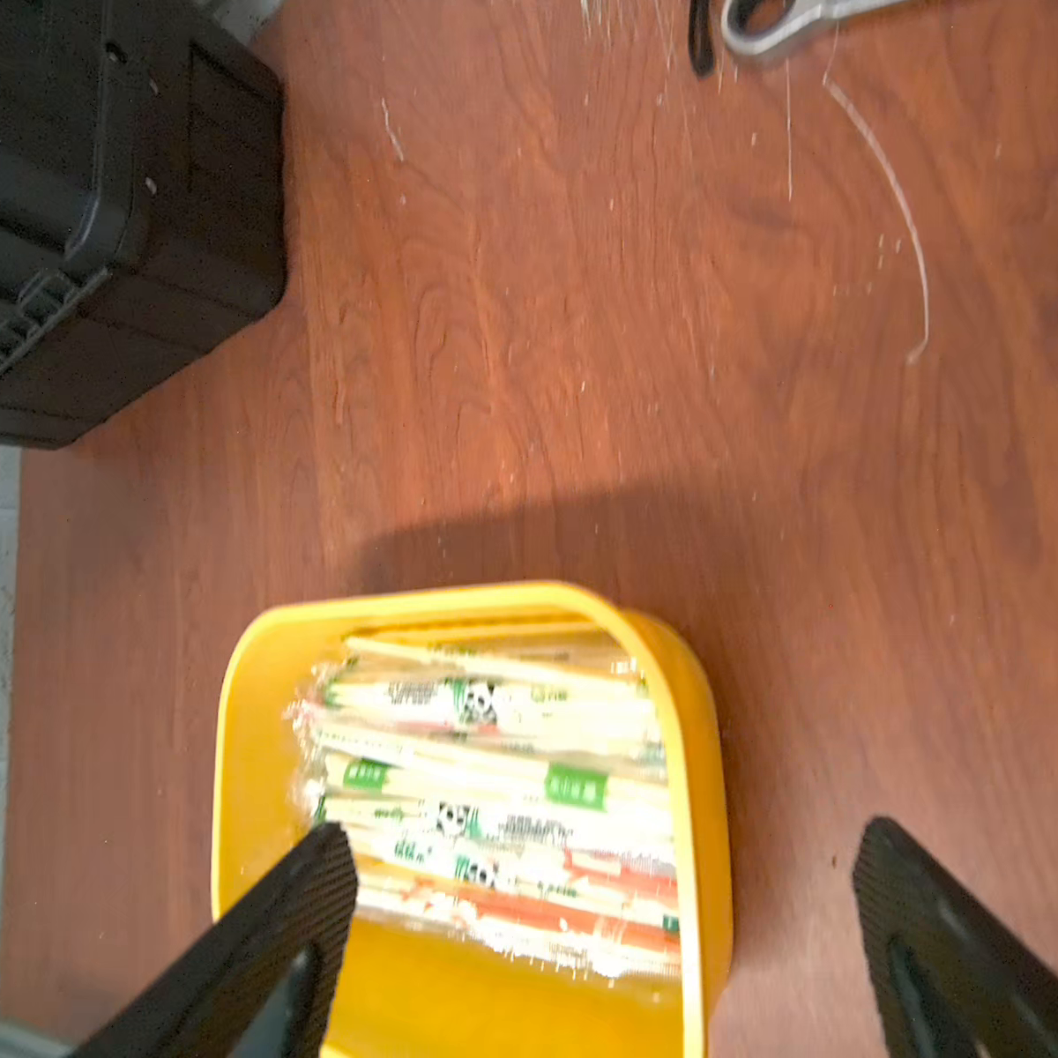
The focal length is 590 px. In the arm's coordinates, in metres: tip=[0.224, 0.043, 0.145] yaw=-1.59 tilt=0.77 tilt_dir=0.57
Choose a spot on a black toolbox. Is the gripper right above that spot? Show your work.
Black toolbox: pixel (45, 240)
Spot straight below the gripper: (795, 731)
Offset right in the image ~ -0.371 m
Offset up in the image ~ 0.227 m
Image right, in the arm's axes = (cos(yaw), sin(yaw)) = (cos(-1.59), sin(-1.59)) = (-0.019, -1.000)
Image up, in the arm's axes = (-sin(yaw), cos(yaw)) = (1.000, -0.019)
Move = offset right * image right + offset up * image up = -0.371 * (-0.019, -1.000) + 0.227 * (1.000, -0.019) = (0.234, 0.367) m
Goal = tip + move = (0.224, 0.043) + (0.234, 0.367) = (0.458, 0.410) m
Distance to move = sqrt(0.234**2 + 0.367**2) = 0.435 m
Lined up (within 0.02 m)? 0.435 >= 0.02, so no
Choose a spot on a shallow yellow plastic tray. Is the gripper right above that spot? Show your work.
Shallow yellow plastic tray: pixel (433, 997)
Spot straight below the gripper: (795, 731)
Offset right in the image ~ -0.148 m
Offset up in the image ~ -0.110 m
Image right, in the arm's axes = (cos(yaw), sin(yaw)) = (cos(-1.59), sin(-1.59)) = (-0.019, -1.000)
Image up, in the arm's axes = (-sin(yaw), cos(yaw)) = (1.000, -0.019)
Move = offset right * image right + offset up * image up = -0.148 * (-0.019, -1.000) + (-0.110) * (1.000, -0.019) = (-0.107, 0.150) m
Goal = tip + move = (0.224, 0.043) + (-0.107, 0.150) = (0.117, 0.193) m
Distance to move = sqrt((-0.107)**2 + 0.150**2) = 0.184 m
Lined up (within 0.02 m)? 0.184 >= 0.02, so no
